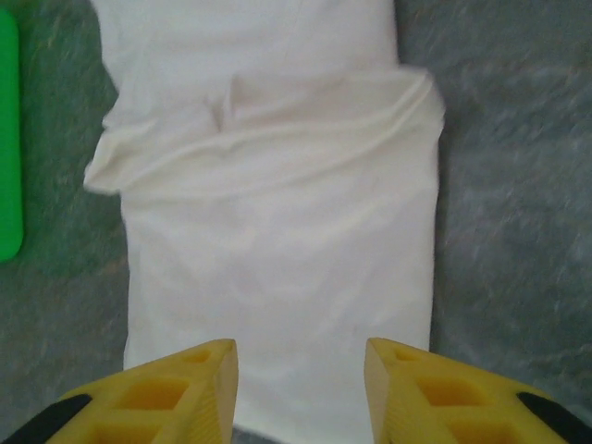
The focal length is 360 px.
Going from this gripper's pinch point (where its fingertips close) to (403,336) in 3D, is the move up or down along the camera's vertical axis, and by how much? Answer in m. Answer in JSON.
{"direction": "down", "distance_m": 0.023}

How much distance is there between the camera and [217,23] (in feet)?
0.813

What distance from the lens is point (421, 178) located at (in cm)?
17.8

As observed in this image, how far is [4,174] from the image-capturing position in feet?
1.348

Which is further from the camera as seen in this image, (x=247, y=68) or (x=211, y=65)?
(x=211, y=65)

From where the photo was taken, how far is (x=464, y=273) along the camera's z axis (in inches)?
6.90

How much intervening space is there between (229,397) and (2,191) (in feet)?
1.513

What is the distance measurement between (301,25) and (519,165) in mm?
139

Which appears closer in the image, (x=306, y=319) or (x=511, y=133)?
(x=511, y=133)

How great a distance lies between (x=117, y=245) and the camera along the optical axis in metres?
0.331

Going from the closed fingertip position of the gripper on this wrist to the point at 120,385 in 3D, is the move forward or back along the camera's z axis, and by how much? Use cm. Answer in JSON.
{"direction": "back", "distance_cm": 2.6}

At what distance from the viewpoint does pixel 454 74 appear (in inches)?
7.07

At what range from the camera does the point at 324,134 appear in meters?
0.186

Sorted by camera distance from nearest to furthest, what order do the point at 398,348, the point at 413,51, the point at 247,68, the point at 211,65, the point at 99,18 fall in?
the point at 398,348 → the point at 413,51 → the point at 247,68 → the point at 211,65 → the point at 99,18

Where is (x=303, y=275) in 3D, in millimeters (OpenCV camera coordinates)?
(2, 32, 203)

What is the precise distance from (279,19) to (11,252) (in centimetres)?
41.7

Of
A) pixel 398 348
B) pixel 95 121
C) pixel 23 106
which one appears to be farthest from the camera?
pixel 23 106

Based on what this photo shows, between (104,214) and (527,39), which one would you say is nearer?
(527,39)

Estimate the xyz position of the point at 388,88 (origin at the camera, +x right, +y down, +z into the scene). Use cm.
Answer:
(4.4, -6.5, 18.0)

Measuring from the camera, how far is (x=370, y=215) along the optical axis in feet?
0.613

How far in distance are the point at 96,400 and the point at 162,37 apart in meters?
0.298

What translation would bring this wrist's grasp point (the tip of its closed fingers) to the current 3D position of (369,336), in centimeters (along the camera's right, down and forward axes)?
(3.5, 2.5, 9.2)

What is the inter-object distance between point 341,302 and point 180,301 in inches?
4.52

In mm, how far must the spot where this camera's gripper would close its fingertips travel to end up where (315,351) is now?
111

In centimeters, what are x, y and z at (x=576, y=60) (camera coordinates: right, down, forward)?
(11.9, -6.8, 15.4)

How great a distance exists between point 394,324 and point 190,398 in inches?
5.46

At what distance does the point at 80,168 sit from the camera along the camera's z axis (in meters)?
0.368
